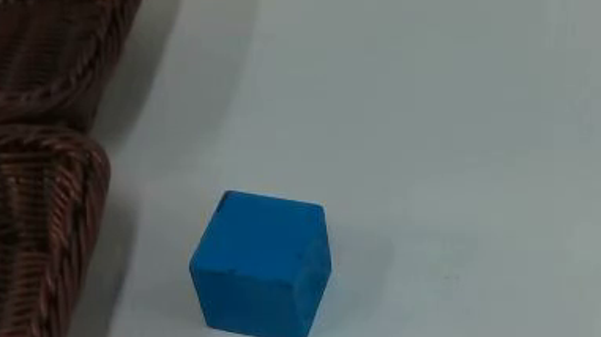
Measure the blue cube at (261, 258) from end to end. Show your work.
Actual size ≈ 6.8 cm
Edge pixels: (248, 335), (272, 198)
Size in pixels = √((272 − 248)² + (335 − 198)²) = 139 px
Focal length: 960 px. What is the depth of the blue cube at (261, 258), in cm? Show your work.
Distance from the camera = focal length × actual size / size in pixels = 960 × 6.8 / 139 = 47.0 cm
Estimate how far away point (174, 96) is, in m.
0.583
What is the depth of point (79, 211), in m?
0.433
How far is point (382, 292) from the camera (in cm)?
48.7
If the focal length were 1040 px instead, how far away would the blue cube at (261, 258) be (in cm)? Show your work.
Distance from the camera = focal length × actual size / size in pixels = 1040 × 6.8 / 139 = 50.9 cm
